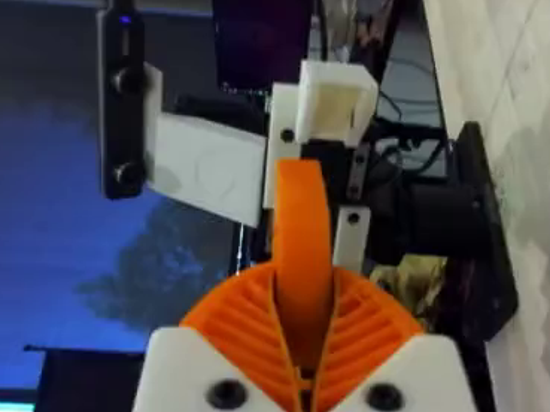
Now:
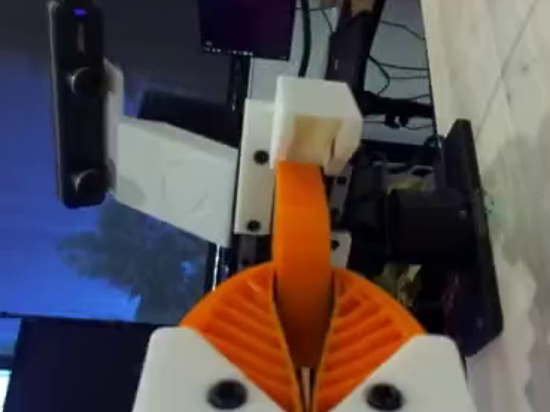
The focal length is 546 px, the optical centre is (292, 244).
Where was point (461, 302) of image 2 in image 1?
[477, 287]
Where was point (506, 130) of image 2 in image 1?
[511, 125]
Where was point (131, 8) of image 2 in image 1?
[150, 53]
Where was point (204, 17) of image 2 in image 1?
[221, 57]
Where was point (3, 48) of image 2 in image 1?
[29, 94]
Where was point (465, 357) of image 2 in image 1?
[481, 343]
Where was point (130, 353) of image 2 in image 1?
hidden
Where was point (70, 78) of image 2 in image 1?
[116, 78]
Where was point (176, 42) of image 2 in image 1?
[193, 84]
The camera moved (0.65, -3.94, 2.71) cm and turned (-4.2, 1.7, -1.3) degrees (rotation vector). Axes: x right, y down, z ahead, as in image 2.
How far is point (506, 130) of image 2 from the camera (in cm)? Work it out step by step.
Same point in image 1: (511, 125)
Lens distortion: small
Without the rotation = (511, 125) rotated by (4.2, -1.7, 1.3) degrees = (499, 89)
Parallax in y = 89 - 130 = -41 px
Pixels from centre = 89 - 244 = -155 px
Depth = (focal length * move down - pixels from centre * move ahead) / parallax = (546 * (-3.94) - (-155) * 2.71) / (-41) = (-2151.24 - (-420.05)) / (-41) = -1731.19 / (-41) = 42.2 cm
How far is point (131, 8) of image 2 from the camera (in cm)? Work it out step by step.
Same point in image 1: (150, 53)
Lens distortion: small
Without the rotation = (150, 53) rotated by (4.2, -1.7, 1.3) degrees = (133, 1)
Parallax in y = 1 - 8 = -7 px, too small to triangulate
Depth: about 286.0 cm
